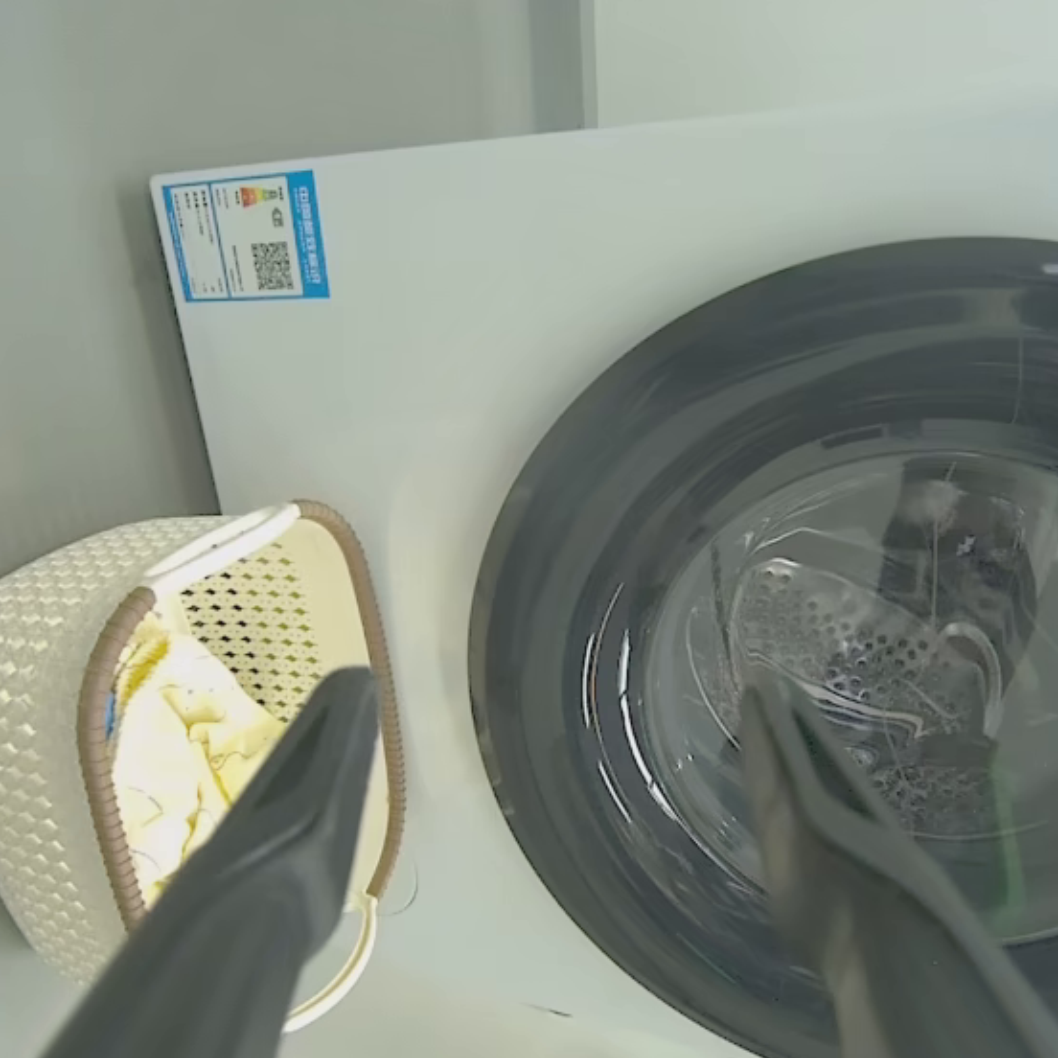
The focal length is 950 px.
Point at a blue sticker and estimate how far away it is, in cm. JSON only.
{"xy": [246, 240], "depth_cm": 49.3}
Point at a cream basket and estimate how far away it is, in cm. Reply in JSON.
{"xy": [25, 627], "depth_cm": 41.3}
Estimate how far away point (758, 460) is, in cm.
46.9
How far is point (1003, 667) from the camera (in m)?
0.49
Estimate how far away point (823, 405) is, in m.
0.43
